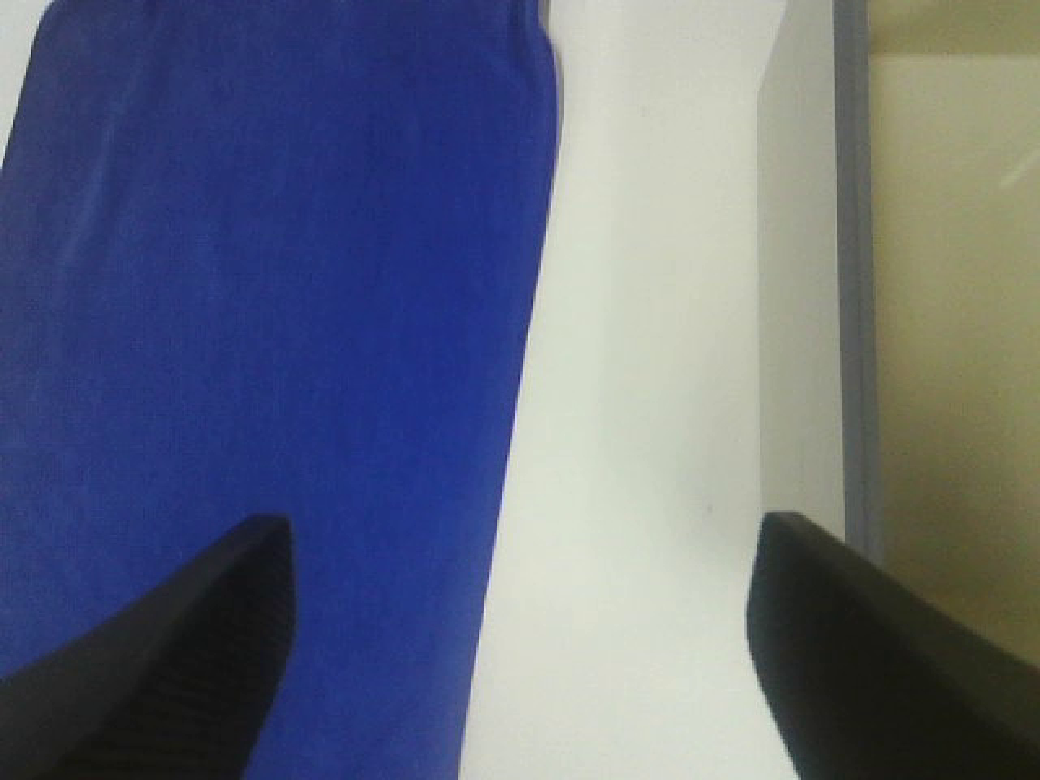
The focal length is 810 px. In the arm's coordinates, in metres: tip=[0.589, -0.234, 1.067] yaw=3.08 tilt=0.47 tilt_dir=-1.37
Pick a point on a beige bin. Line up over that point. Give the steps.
Beige bin: pixel (943, 325)
Going straight down, the gripper lands at: (582, 470)
Gap right in the image ≈ 0.194 m
Gap up in the image ≈ 0.079 m
Image right, in the arm's axes = (cos(yaw), sin(yaw)) = (cos(3.08), sin(3.08)) = (-0.998, 0.062)
Image up, in the arm's axes = (-sin(yaw), cos(yaw)) = (-0.062, -0.998)
Move = gap right × image right + gap up × image up = 0.194 × (-0.998, 0.062) + 0.079 × (-0.062, -0.998) = (-0.199, -0.067) m
New position = tip + move = (0.589, -0.234) + (-0.199, -0.067) = (0.390, -0.301) m
Distance to move = √((-0.199)² + (-0.067)²) = 0.210 m
Lined up already (within 0.02 m)? 0.210 ≥ 0.02, so no
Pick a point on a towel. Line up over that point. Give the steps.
Towel: pixel (278, 325)
Going straight down, the gripper lands at: (582, 470)
Gap right in the image ≈ -0.175 m
Gap up in the image ≈ 0.081 m
Image right, in the arm's axes = (cos(yaw), sin(yaw)) = (cos(3.08), sin(3.08)) = (-0.998, 0.062)
Image up, in the arm's axes = (-sin(yaw), cos(yaw)) = (-0.062, -0.998)
Move = gap right × image right + gap up × image up = -0.175 × (-0.998, 0.062) + 0.081 × (-0.062, -0.998) = (0.170, -0.092) m
New position = tip + move = (0.589, -0.234) + (0.170, -0.092) = (0.759, -0.326) m
Distance to move = √(0.170² + (-0.092)²) = 0.193 m
Lined up already (within 0.02 m)? 0.193 ≥ 0.02, so no
